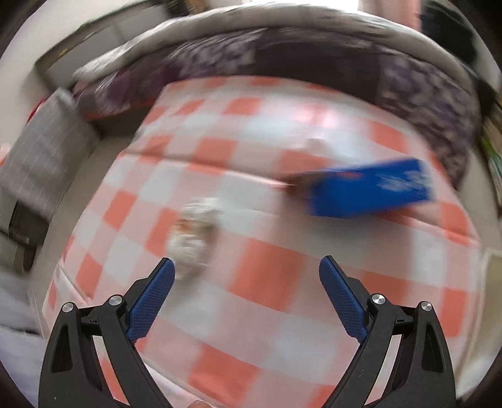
* **3D dist the blue carton seen at (x=370, y=188) to the crumpled whitish wrapper seen at (x=194, y=232):** 154 millimeters
* **required jaw opening for the crumpled whitish wrapper:** 44 millimeters
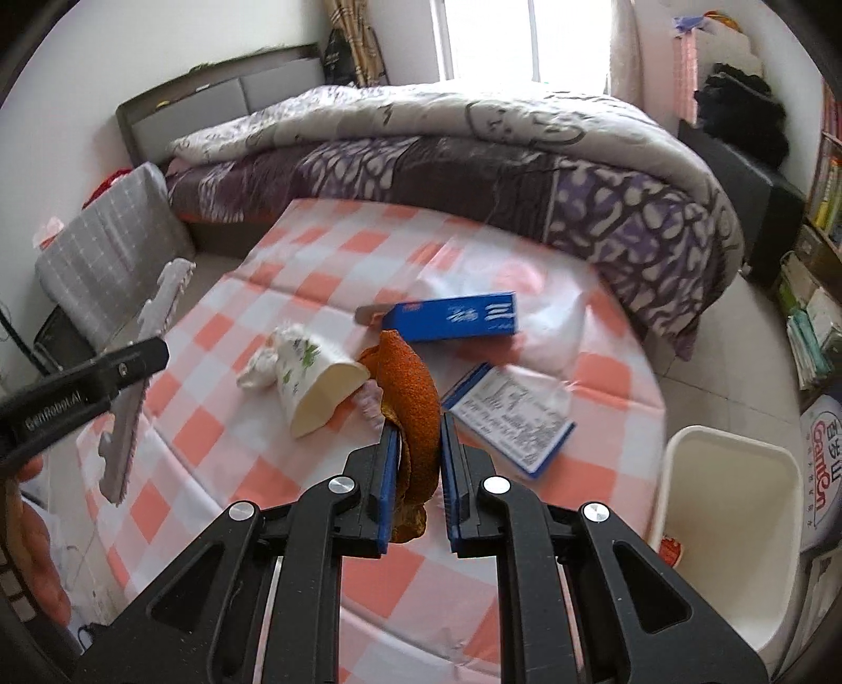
* **3D dist the bed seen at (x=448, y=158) to the blue box seen at (x=452, y=315):** 333 millimeters
